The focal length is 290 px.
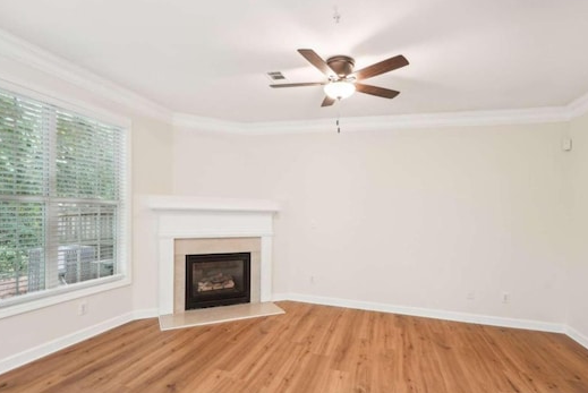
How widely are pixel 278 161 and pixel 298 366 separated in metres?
2.81

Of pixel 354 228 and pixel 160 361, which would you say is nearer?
pixel 160 361

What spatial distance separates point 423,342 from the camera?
299 centimetres

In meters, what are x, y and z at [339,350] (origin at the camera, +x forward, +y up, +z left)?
(2.80, -1.55, -0.45)

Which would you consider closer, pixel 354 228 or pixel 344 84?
pixel 344 84

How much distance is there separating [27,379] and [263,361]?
1.84 metres

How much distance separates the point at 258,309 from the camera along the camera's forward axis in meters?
3.84

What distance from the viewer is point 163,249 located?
11.9 ft

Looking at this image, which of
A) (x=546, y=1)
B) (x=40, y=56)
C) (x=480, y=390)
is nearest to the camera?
(x=546, y=1)

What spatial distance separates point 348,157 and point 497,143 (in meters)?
1.83

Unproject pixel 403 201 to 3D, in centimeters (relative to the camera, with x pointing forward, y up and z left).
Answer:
(393, -8, -149)

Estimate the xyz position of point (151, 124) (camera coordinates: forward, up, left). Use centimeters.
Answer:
(371, 90, 180)

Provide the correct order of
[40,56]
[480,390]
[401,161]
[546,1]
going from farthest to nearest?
[401,161] > [40,56] > [480,390] > [546,1]

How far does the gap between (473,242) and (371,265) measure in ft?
4.28

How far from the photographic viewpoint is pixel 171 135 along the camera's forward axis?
4002 mm

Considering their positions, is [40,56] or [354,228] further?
[354,228]

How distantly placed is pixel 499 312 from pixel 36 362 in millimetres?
4896

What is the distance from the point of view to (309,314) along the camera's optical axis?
3.77 meters

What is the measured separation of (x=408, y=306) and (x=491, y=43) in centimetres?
307

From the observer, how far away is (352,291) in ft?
13.4

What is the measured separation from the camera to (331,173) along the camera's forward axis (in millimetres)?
4259

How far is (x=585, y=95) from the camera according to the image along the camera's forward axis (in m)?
3.10

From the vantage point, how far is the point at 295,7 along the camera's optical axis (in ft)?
6.30
